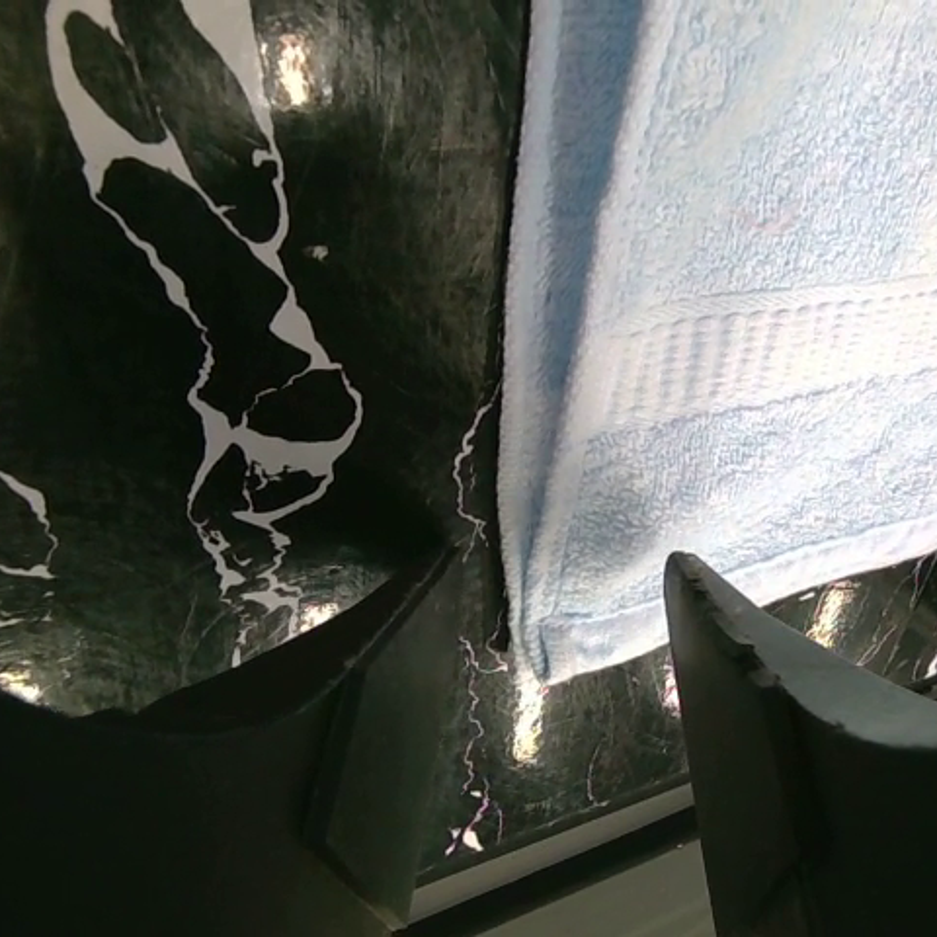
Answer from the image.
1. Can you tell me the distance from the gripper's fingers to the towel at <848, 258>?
8.7 cm
